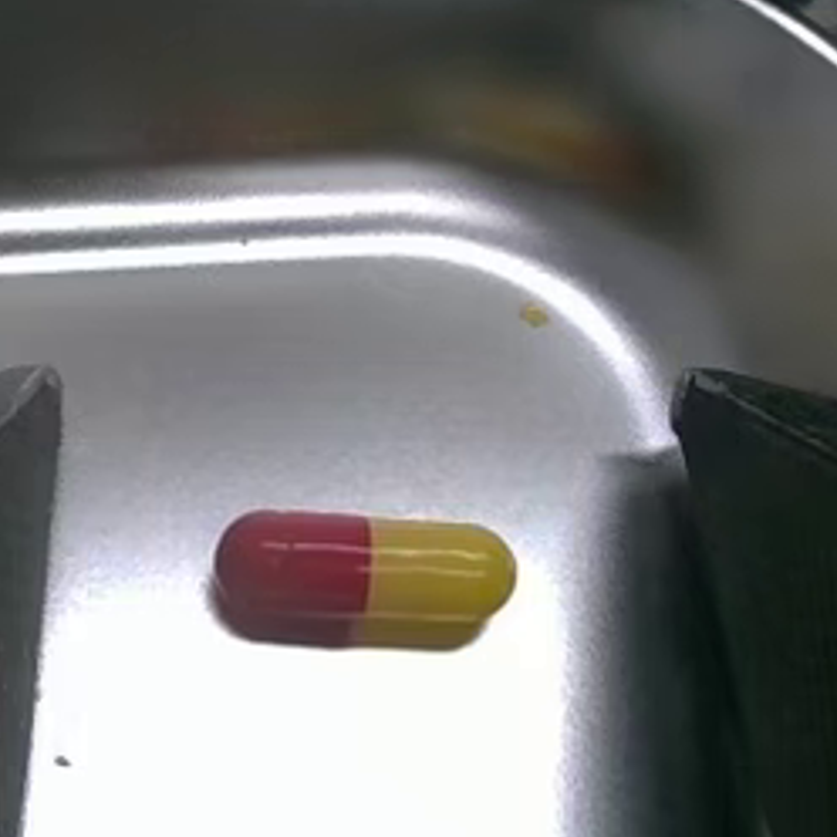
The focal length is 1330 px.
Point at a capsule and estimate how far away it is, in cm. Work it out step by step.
Position in the image: (291, 565)
Edge pixels: (216, 563), (512, 588)
Size in the image = sqrt((512 - 216)^2 + (588 - 563)^2) = 297 px
Actual size: about 2.2 cm
Depth = focal length * actual size / size in the image = 1330 * 2.2 / 297 = 9.9 cm
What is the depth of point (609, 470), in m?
0.110
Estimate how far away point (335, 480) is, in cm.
10.8
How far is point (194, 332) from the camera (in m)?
0.114
